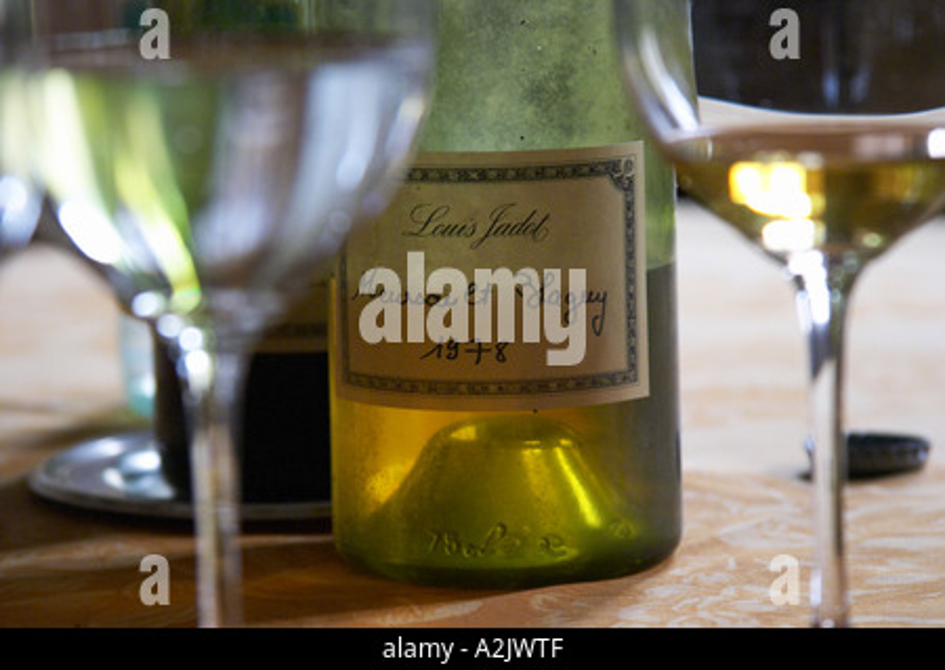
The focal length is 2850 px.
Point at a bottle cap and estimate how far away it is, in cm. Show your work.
Pixel: (883, 454)
Opposite edges: (809, 454), (929, 450)
Span in the image = √((929 - 809)² + (454 - 450)²) = 120 px
Actual span ≈ 3.2 cm
Depth = focal length × actual span / span in the image = 2850 × 3.2 / 120 = 76.0 cm
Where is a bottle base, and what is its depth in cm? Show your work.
Pixel: (519, 572)
Opposite edges: (347, 559), (675, 551)
Span in the image = √((675 - 347)² + (559 - 551)²) = 328 px
Actual span ≈ 7.7 cm
Depth = focal length × actual span / span in the image = 2850 × 7.7 / 328 = 66.9 cm
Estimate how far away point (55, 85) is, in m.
0.53
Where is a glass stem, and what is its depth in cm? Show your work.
Pixel: (828, 425)
Opposite edges: (815, 253), (832, 626)
Span in the image = √((832 - 815)² + (626 - 253)²) = 373 px
Actual span ≈ 7.7 cm
Depth = focal length × actual span / span in the image = 2850 × 7.7 / 373 = 58.8 cm
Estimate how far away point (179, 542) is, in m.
0.71
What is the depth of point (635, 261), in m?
0.67
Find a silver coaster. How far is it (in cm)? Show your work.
Pixel: (137, 484)
Opposite edges: (34, 469), (328, 515)
Span in the image = √((328 - 34)² + (515 - 469)²) = 298 px
Actual span ≈ 8.0 cm
Depth = focal length × actual span / span in the image = 2850 × 8.0 / 298 = 76.5 cm
